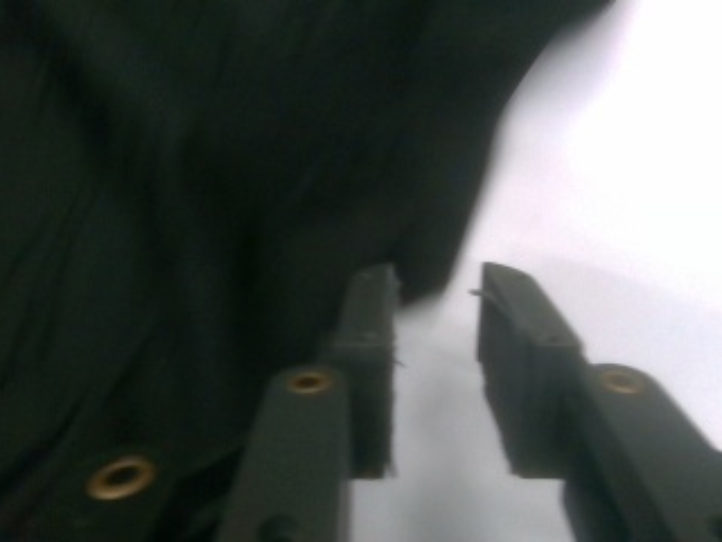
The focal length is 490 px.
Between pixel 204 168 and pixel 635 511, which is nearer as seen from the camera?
pixel 635 511

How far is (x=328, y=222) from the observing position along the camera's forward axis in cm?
16.8

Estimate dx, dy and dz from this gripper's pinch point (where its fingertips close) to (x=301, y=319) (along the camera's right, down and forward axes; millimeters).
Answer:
(-36, 9, 52)

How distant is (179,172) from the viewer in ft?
0.586

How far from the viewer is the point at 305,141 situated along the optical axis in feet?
0.577

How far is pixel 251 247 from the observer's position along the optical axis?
17.1 cm

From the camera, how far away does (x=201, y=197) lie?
177 mm

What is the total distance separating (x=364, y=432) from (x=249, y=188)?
121mm

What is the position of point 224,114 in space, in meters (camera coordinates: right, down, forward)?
(-0.050, -0.057, 0.183)

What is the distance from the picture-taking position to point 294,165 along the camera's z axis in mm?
175

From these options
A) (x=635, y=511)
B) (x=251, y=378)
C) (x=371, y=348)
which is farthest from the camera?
(x=251, y=378)

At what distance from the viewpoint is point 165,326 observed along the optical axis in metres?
0.170

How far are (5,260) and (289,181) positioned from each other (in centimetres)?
10.7

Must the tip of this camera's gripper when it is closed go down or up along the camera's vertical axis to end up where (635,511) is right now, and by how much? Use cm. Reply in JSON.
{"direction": "down", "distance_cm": 1.9}

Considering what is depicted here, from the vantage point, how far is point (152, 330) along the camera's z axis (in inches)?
6.73

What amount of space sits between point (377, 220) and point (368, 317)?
0.084 meters

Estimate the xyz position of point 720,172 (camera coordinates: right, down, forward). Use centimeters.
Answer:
(11.2, -3.1, 14.5)

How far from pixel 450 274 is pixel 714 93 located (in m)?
0.107

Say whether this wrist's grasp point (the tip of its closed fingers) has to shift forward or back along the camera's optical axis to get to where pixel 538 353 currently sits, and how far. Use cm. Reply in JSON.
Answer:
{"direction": "back", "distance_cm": 4.0}

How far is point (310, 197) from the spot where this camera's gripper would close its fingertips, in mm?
76

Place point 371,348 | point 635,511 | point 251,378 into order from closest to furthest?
point 635,511
point 371,348
point 251,378

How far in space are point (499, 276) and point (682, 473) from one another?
4.8 cm

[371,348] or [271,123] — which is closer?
[371,348]

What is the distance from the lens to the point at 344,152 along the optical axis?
17.2 cm

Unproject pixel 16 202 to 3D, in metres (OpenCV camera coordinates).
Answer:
(-0.126, -0.025, 0.188)

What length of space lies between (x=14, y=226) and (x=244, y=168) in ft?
0.288
